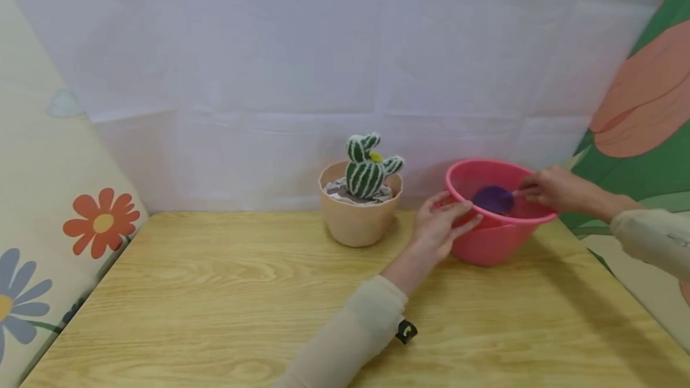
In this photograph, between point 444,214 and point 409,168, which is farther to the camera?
point 409,168

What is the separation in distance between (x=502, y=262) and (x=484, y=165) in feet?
0.760

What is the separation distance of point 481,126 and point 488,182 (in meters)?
0.137

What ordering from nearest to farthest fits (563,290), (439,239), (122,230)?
(439,239), (563,290), (122,230)

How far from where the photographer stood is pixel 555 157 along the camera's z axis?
0.659 m

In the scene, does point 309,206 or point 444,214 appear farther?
point 309,206

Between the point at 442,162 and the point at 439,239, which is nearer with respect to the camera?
the point at 439,239

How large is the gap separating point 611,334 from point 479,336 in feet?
0.776

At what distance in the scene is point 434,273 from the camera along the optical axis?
0.578 meters

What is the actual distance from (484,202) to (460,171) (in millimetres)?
118

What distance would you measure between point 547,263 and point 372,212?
411mm

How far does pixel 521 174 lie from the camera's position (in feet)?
1.895

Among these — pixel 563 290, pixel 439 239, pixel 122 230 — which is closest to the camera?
pixel 439 239

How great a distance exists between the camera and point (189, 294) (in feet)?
1.694

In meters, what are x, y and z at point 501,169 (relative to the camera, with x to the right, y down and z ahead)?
(0.330, -0.056, 0.590)

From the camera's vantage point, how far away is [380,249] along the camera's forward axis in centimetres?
63.1

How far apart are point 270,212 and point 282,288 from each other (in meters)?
0.240

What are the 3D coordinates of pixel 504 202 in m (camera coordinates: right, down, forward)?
(0.358, 0.021, 0.628)

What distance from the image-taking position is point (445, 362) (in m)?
0.445

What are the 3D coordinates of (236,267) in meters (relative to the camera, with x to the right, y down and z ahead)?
(-0.212, 0.159, 0.569)

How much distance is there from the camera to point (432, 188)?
0.682 metres

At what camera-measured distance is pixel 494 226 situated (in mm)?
477

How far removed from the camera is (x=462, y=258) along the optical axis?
0.595 meters
